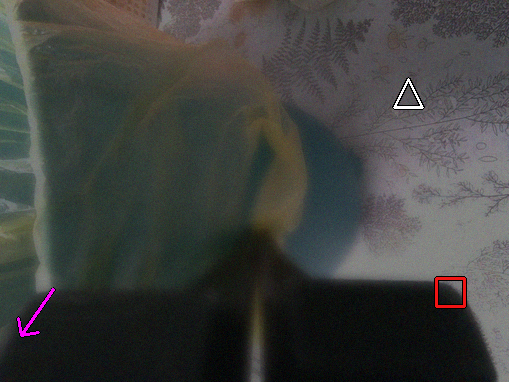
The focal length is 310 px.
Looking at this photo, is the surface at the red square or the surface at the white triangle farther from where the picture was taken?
The surface at the white triangle
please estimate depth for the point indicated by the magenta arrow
Around 32 millimeters
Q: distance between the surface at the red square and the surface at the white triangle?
Around 287 millimeters
